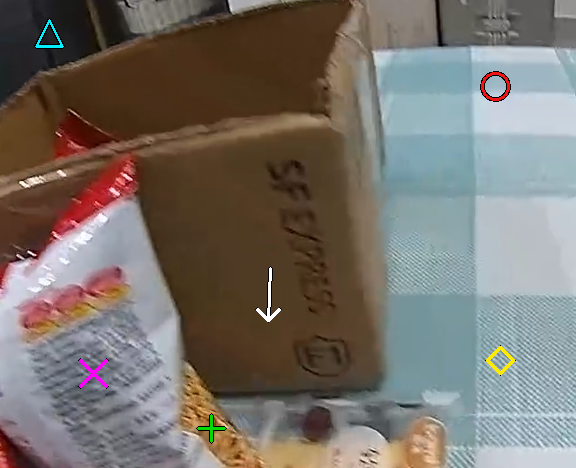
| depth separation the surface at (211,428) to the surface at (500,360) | 3.3 cm |
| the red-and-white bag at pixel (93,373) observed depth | 15.3 cm |
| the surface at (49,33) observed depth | 218.3 cm |
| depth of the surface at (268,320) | 19.6 cm |
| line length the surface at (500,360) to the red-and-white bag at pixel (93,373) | 16.2 cm |
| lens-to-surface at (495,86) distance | 45.1 cm |
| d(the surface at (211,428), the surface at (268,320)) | 4.4 cm |
